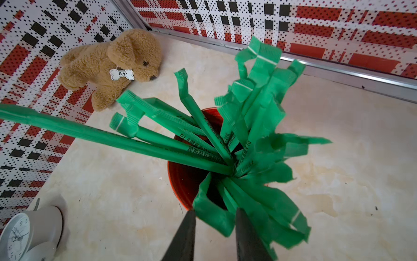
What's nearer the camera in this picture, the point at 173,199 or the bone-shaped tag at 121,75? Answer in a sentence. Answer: Comparing the point at 173,199 with the bone-shaped tag at 121,75, the nearer to the camera is the point at 173,199.
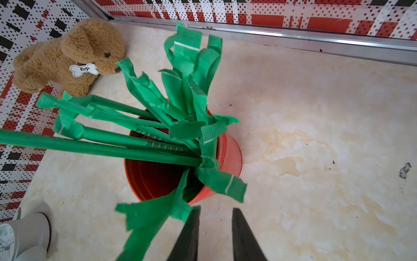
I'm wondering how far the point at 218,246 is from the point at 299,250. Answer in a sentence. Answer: Measured point to point, the point at 299,250 and the point at 218,246 are 122 millimetres apart.
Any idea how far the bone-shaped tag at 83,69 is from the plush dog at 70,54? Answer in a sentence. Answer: The real-world distance between the bone-shaped tag at 83,69 and the plush dog at 70,54 is approximately 72 millimetres.
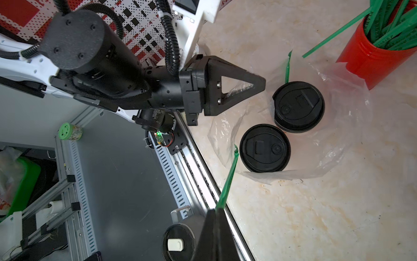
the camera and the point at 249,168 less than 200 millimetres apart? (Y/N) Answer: N
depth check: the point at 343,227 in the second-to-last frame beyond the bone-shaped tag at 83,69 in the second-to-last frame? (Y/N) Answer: N
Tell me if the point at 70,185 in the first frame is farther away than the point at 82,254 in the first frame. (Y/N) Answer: Y
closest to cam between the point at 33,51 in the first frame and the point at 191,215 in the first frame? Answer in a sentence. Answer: Measured from the camera, the closer of the point at 33,51 in the first frame and the point at 191,215 in the first frame is the point at 191,215 in the first frame.
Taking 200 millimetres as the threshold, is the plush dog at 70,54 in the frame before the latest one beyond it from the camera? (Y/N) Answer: Y
